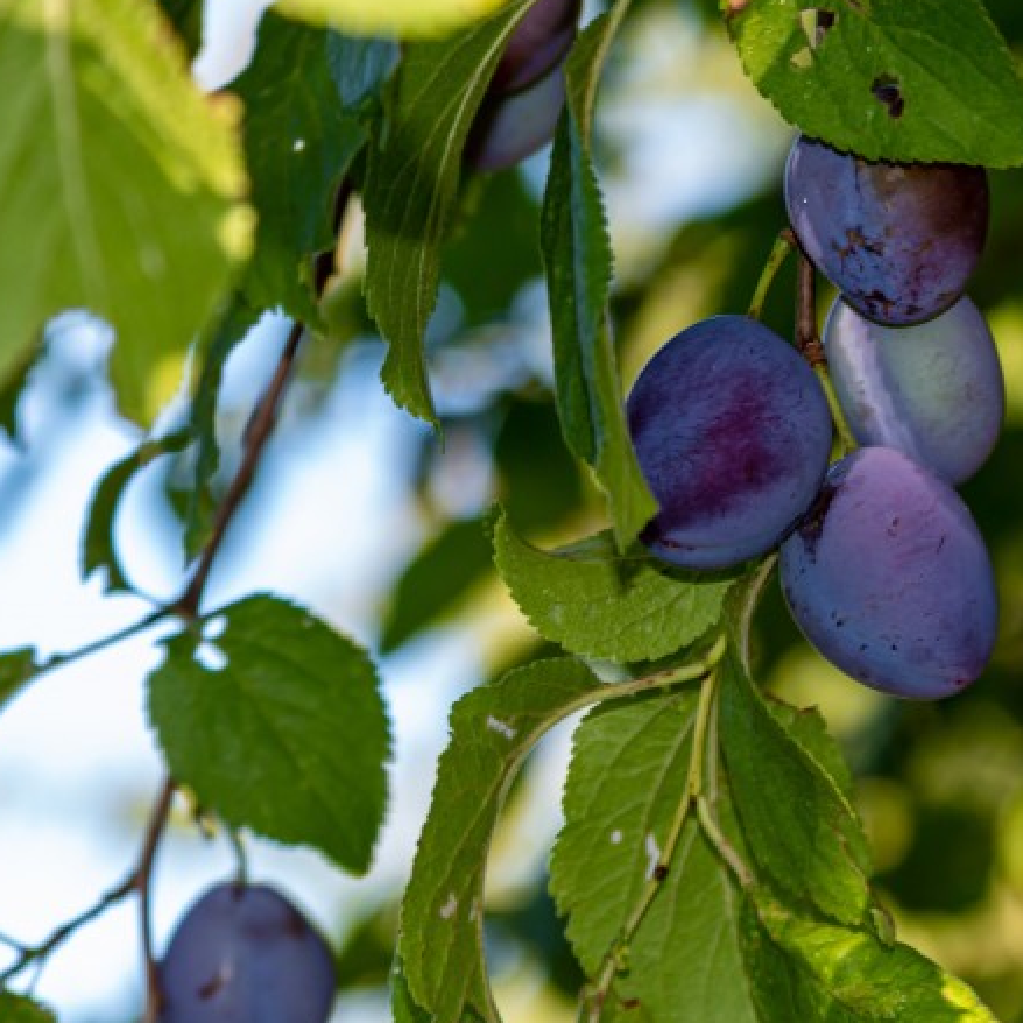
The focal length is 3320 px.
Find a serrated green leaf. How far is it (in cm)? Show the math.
Position in the image: (586, 304)
Opposite edges: (581, 33), (618, 546)
Size in the image = √((618 - 581)² + (546 - 33)²) = 514 px
Real size ≈ 7.7 cm
Depth = focal length · real size / size in the image = 3320 · 7.7 / 514 = 49.7 cm
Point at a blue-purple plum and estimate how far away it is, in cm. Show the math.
Position in the image: (728, 441)
Opposite edges: (716, 567), (739, 315)
Size in the image = √((739 - 716)² + (567 - 315)²) = 253 px
Real size ≈ 4.2 cm
Depth = focal length · real size / size in the image = 3320 · 4.2 / 253 = 55.1 cm
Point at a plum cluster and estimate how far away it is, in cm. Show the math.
Position in the image: (891, 399)
Opposite edges: (840, 665), (854, 157)
Size in the image = √((854 - 840)² + (665 - 157)²) = 508 px
Real size ≈ 8.5 cm
Depth = focal length · real size / size in the image = 3320 · 8.5 / 508 = 55.6 cm
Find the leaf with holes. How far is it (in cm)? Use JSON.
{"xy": [872, 33], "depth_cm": 53.3}
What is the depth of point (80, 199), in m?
0.410
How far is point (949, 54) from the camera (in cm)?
53.3
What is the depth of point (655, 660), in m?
0.575
